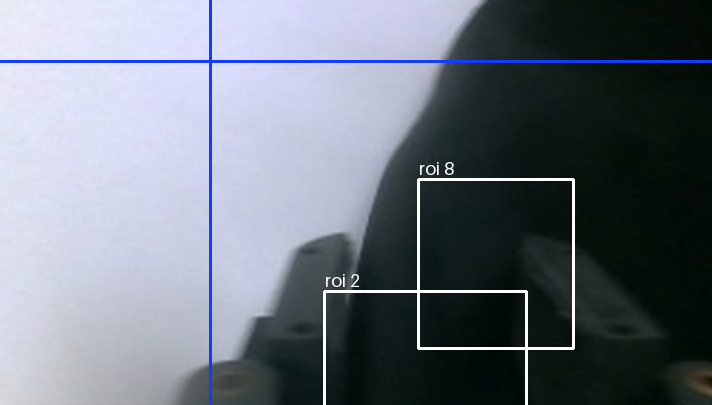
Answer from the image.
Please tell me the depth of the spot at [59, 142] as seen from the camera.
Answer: Depth: 13.6 centimeters.
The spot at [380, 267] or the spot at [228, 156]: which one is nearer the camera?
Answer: It looks like the spot at [380, 267] is nearer.
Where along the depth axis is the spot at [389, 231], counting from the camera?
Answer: I'd say 11.7 centimeters.
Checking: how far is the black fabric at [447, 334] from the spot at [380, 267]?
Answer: Roughly 1.8 centimeters in a straight line.
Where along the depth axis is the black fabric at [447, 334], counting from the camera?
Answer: 10.2 centimeters or so.
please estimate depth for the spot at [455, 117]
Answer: Close to 14.1 centimeters.
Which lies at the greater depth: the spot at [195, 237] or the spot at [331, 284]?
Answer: The more distant is the spot at [195, 237].
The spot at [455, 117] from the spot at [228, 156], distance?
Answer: My estimate is 5.2 centimeters.
